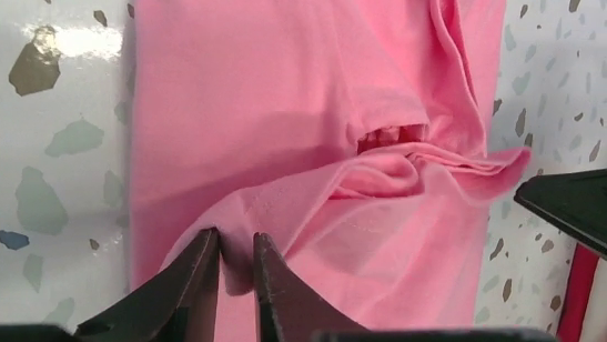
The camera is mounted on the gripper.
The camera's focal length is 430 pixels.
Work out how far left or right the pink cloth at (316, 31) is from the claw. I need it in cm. right by 3.3 cm
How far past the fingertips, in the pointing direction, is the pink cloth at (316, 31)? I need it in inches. 3.3 in
